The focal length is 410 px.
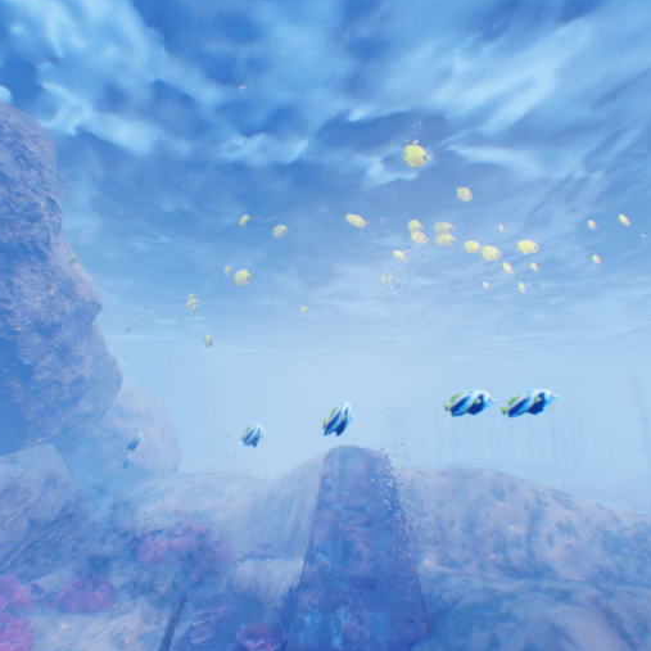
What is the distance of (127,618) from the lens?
9.96 meters

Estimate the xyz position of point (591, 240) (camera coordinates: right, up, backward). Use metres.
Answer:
(11.75, 3.71, -19.00)

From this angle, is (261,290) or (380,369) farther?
(380,369)

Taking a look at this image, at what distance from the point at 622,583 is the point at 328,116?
12.1m

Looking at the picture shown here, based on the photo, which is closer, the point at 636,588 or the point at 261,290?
the point at 636,588

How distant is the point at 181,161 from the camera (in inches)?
522

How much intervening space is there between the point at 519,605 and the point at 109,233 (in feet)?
64.0

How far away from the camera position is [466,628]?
22.1ft

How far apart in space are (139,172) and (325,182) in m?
6.31

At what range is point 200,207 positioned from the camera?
52.9ft

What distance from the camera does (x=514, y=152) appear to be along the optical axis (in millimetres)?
12923

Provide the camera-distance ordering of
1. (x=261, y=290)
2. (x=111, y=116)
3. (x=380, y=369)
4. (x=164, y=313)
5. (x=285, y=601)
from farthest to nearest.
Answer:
(x=380, y=369), (x=164, y=313), (x=261, y=290), (x=111, y=116), (x=285, y=601)

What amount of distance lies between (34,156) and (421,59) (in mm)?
9997

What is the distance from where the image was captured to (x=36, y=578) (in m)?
11.0

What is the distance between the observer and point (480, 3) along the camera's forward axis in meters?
8.47

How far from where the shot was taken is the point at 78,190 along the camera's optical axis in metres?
14.9

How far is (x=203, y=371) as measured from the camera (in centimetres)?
5076

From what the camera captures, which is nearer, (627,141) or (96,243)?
(627,141)

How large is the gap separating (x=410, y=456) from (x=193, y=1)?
53.3 m

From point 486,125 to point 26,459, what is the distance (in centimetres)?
1577

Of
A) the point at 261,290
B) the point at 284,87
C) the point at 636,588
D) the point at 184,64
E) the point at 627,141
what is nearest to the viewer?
the point at 636,588

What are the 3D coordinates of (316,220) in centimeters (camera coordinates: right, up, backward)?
(-41, 429, -1714)

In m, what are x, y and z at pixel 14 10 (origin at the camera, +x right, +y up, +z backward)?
(-6.34, 6.38, -8.42)
